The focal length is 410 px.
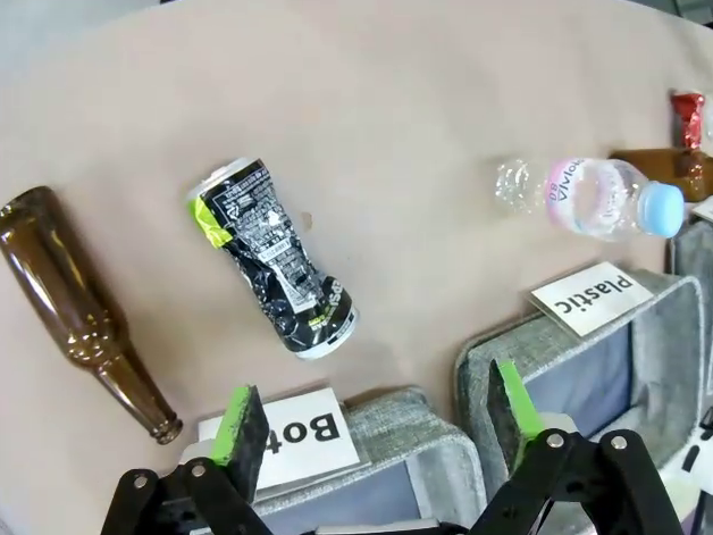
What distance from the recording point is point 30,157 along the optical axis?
0.737 feet

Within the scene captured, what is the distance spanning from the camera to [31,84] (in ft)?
0.703

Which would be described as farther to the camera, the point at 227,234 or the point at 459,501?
the point at 459,501

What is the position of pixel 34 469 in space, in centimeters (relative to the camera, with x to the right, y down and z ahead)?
(-28.3, 17.6, 24.8)

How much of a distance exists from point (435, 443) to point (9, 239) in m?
0.315

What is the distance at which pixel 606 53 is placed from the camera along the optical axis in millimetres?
370

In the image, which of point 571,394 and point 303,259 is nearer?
point 303,259

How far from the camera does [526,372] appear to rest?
11.34 inches

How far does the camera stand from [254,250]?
24.5 cm

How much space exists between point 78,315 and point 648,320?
0.564 meters

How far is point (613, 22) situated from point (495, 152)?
281 millimetres

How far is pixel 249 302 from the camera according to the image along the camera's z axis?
29.3 cm

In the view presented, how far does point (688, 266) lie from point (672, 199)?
1.046 feet

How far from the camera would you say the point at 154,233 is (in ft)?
0.869

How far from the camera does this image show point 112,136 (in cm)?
24.4

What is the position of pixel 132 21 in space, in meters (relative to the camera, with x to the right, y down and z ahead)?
(-0.165, -0.182, 0.233)

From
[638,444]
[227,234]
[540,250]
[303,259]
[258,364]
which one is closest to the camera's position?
[638,444]

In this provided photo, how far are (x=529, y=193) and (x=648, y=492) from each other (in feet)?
1.081

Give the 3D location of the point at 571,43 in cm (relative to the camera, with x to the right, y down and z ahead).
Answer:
(22.9, -24.0, 35.1)

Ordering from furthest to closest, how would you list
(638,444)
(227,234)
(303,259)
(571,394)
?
(571,394)
(303,259)
(227,234)
(638,444)

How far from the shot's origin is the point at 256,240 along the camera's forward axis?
0.243 m

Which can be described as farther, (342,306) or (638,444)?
(342,306)

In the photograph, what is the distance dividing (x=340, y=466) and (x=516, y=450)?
18.2cm
